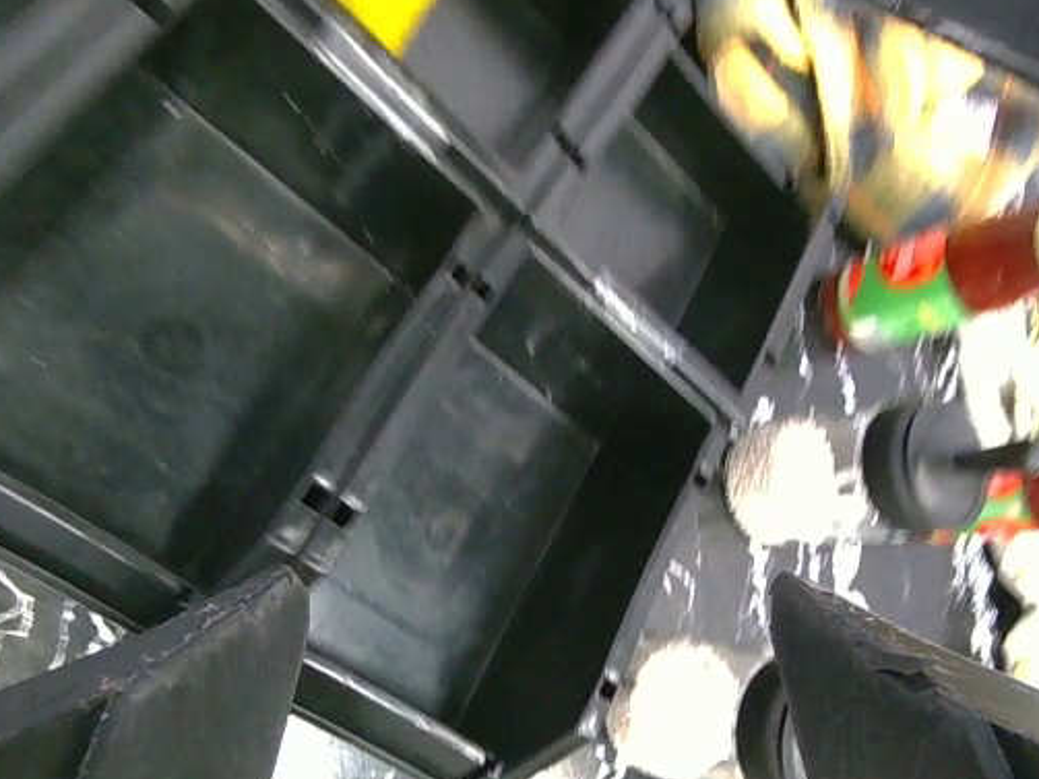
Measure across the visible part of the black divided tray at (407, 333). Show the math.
Physical span ≈ 23.5 cm
Edges: (53, 126), (709, 467)
Apparent span = √((709 - 53)² + (467 - 126)²) = 739 px
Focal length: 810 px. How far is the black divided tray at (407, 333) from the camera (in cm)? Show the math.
Depth = focal length · physical span / apparent span = 810 · 23.5 / 739 = 25.8 cm
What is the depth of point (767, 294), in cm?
35.8
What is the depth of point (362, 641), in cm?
31.2
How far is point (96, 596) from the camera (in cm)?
23.8
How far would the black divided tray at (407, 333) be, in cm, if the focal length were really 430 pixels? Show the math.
Depth = focal length · physical span / apparent span = 430 · 23.5 / 739 = 13.7 cm
